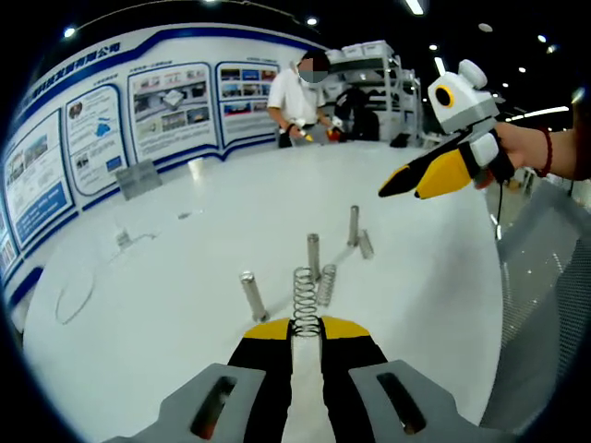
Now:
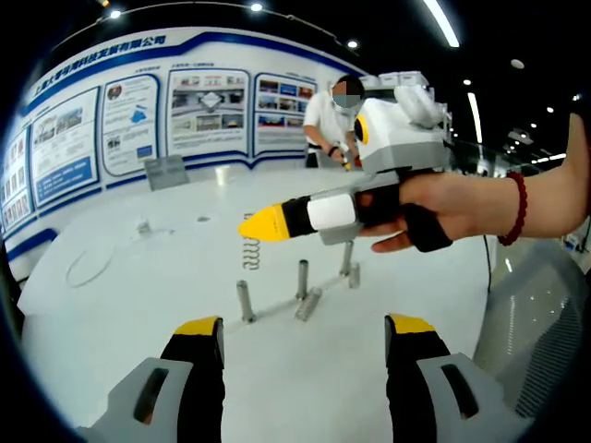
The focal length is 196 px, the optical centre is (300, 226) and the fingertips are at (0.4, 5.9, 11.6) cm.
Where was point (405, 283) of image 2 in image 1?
[418, 243]
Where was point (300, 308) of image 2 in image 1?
[318, 292]
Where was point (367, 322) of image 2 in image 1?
[394, 292]
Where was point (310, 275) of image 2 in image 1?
[321, 251]
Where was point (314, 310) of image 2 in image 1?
[333, 291]
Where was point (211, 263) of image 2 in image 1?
[203, 260]
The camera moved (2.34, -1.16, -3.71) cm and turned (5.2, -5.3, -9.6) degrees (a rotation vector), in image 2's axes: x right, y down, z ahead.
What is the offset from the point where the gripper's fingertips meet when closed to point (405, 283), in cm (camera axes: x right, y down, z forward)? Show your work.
Match in image 1: (418, 243)
Lens distortion: large, but it mostly cancels out here
Without the rotation = (418, 243) rotated by (-5.2, 5.3, 9.6) degrees = (440, 285)
Shift in x = 440 - 405 = 35 px
Pixels from centre = 440 - 300 = 140 px
Depth = (focal length * move right - pixels from centre * move ahead) / shift = (196 * 2.34 - 140 * (-3.71)) / 35 = (458.64 - (-519.4)) / 35 = 978.04 / 35 = 27.9 cm
Right of the camera: about 17.3 cm
Down from the camera: about 9.5 cm
From the fingertips = (right, down, depth) - fingertips = (17.3, 9.5, 27.9) - (0.4, 5.9, 11.6) = (16.9, 3.6, 16.3) cm
Between the fingers? no
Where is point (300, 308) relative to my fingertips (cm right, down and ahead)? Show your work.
Match in image 1: (318, 292)
Lens distortion: small
Without the rotation = (318, 292) rotated by (-5.2, 5.3, 9.6) degrees = (324, 317)
Shift in x = 324 - 300 = 24 px
Pixels from centre = 324 - 300 = 24 px
Depth = (focal length * move right - pixels from centre * move ahead) / shift = (196 * 2.34 - 24 * (-3.71)) / 24 = (458.64 - (-89.04)) / 24 = 547.68 / 24 = 22.8 cm
Right of the camera: about 0.0 cm
Down from the camera: about 10.3 cm
From the fingertips = (right, down, depth) - fingertips = (0.0, 10.3, 22.8) - (0.4, 5.9, 11.6) = (-0.4, 4.4, 11.2) cm
Between the fingers? no
